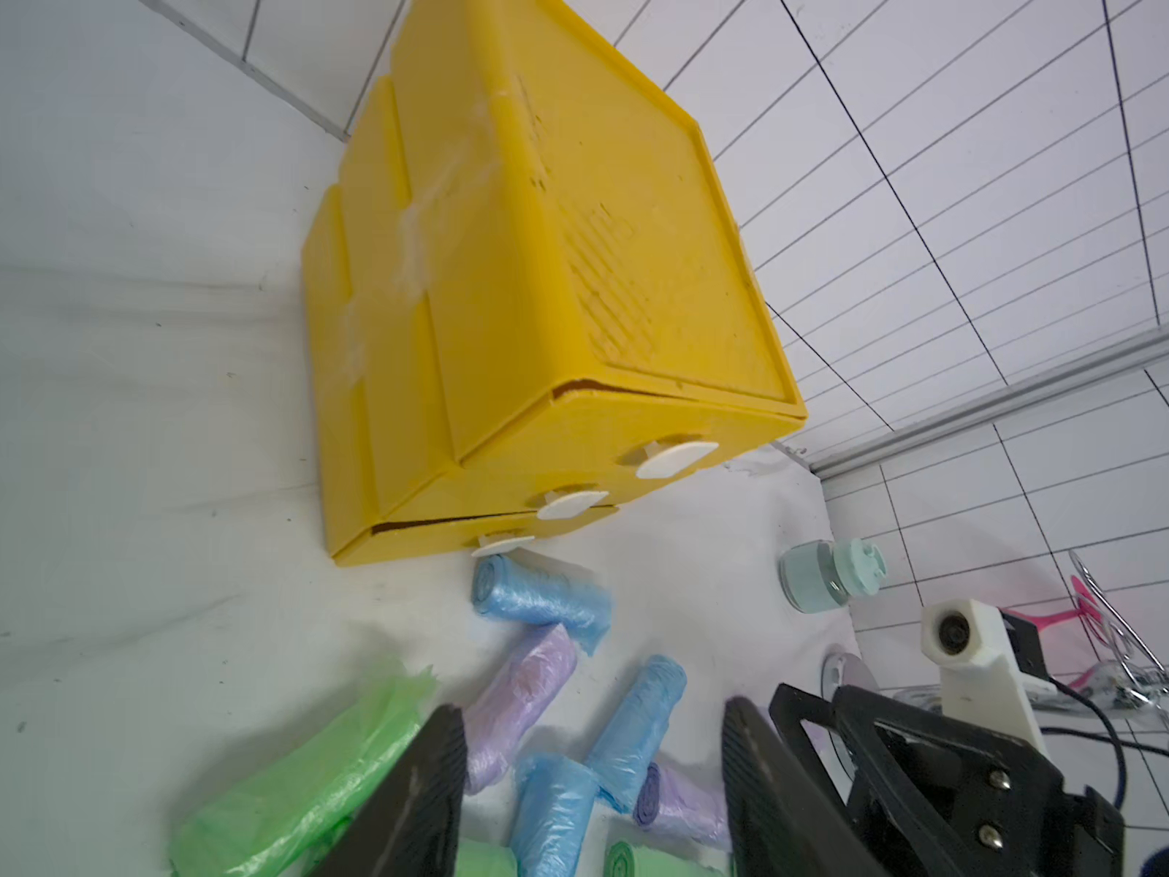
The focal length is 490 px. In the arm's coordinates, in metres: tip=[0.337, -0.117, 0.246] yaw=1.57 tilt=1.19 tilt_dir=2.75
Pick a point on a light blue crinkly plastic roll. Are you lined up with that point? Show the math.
Light blue crinkly plastic roll: pixel (556, 783)
Spot straight below the gripper: (251, 750)
Gap right in the image ≈ 0.166 m
Gap up in the image ≈ -0.014 m
Image right, in the arm's axes = (cos(yaw), sin(yaw)) = (cos(1.57), sin(1.57)) = (0.001, 1.000)
Image up, in the arm's axes = (-sin(yaw), cos(yaw)) = (-1.000, 0.001)
Move = gap right * image right + gap up * image up = 0.166 * (0.001, 1.000) + (-0.014) * (-1.000, 0.001) = (0.014, 0.166) m
Goal = tip + move = (0.337, -0.117) + (0.014, 0.166) = (0.351, 0.049) m
Distance to move = sqrt(0.014^2 + 0.166^2) = 0.167 m
Lined up (within 0.02 m)? 0.167 >= 0.02, so no
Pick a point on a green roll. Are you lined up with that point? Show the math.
Green roll: pixel (288, 808)
Spot straight below the gripper: (251, 750)
Gap right in the image ≈ 0.013 m
Gap up in the image ≈ -0.020 m
Image right, in the arm's axes = (cos(yaw), sin(yaw)) = (cos(1.57), sin(1.57)) = (0.001, 1.000)
Image up, in the arm's axes = (-sin(yaw), cos(yaw)) = (-1.000, 0.001)
Move = gap right * image right + gap up * image up = 0.013 * (0.001, 1.000) + (-0.020) * (-1.000, 0.001) = (0.020, 0.013) m
Goal = tip + move = (0.337, -0.117) + (0.020, 0.013) = (0.357, -0.104) m
Distance to move = sqrt(0.020^2 + 0.013^2) = 0.024 m
Lined up (within 0.02 m)? 0.024 >= 0.02, so no
